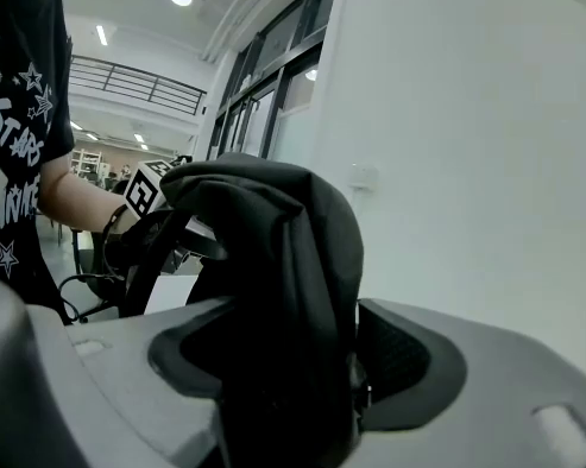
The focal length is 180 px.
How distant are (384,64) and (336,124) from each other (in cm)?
34.2

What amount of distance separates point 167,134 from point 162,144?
0.898 m

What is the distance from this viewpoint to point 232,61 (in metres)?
3.025

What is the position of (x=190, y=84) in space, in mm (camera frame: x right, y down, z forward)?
(-2827, -3941, 3473)

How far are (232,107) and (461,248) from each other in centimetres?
355.7

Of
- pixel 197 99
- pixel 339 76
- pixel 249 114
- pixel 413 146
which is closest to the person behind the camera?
pixel 413 146

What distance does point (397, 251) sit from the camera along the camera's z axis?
524mm

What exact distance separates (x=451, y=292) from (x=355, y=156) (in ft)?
1.868

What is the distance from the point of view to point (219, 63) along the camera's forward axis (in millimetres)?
3460

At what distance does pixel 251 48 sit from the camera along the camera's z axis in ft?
7.955

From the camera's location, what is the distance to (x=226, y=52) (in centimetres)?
290.0

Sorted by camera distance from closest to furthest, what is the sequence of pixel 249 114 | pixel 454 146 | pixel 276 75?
pixel 454 146, pixel 276 75, pixel 249 114

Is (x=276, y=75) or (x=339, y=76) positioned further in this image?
(x=276, y=75)

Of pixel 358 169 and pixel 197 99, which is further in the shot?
pixel 197 99

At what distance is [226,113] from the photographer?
2734 millimetres

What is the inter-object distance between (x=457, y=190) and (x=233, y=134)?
2.756 metres

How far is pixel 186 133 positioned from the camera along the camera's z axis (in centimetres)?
395.9

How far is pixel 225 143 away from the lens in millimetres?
2826

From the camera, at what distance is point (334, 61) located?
0.694m

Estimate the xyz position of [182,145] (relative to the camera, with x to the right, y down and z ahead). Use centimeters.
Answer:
(-359.7, -276.0, 480.4)

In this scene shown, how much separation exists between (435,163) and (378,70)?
1.614ft

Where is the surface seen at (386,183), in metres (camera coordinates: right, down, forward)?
(0.320, -0.166, 0.549)

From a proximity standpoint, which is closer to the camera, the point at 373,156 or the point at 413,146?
the point at 413,146
